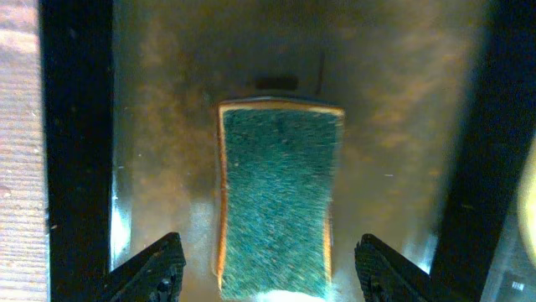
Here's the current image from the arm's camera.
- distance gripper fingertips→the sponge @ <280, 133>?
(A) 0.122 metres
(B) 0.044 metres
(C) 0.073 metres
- (B) 0.044 metres
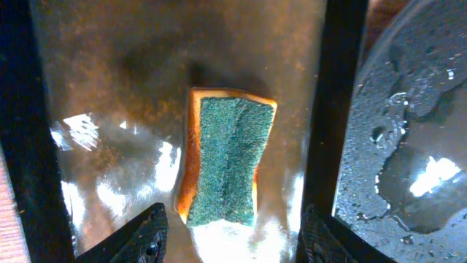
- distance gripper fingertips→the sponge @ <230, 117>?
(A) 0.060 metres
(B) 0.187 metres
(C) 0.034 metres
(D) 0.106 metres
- (A) 0.060 metres
